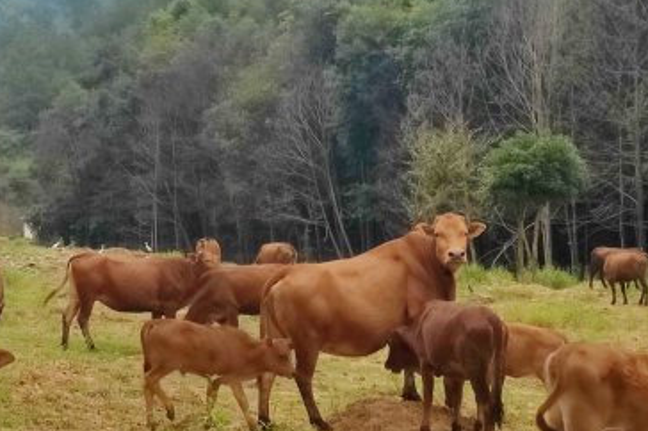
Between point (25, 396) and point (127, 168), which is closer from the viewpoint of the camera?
point (25, 396)

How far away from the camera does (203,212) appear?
7346cm

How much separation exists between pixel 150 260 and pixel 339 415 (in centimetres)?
653

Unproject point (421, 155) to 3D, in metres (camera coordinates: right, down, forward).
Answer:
(3.10, -1.91, 47.19)

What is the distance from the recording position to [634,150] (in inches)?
2033

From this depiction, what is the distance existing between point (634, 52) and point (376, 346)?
39.6 m

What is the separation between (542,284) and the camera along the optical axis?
3578 centimetres

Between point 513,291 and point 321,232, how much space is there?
114 feet

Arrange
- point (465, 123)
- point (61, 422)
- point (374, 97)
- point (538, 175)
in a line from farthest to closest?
point (374, 97), point (465, 123), point (538, 175), point (61, 422)

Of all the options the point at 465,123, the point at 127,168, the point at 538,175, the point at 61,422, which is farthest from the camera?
the point at 127,168

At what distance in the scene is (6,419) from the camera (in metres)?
12.1

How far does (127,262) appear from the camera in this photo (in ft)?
63.1

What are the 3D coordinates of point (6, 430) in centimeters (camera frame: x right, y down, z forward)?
(-255, 172, 1163)

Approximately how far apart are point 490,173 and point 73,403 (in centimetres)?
2957

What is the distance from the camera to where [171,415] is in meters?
12.5

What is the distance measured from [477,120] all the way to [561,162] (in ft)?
49.9

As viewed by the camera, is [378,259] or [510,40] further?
[510,40]

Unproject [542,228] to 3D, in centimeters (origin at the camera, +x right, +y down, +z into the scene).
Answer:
(785, 48, 5345)

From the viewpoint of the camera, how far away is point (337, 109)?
62.1 meters

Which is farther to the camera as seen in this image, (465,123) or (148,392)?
(465,123)

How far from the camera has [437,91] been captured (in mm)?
56018

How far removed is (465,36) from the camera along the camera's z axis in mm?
57282

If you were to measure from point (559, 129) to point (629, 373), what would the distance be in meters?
44.9
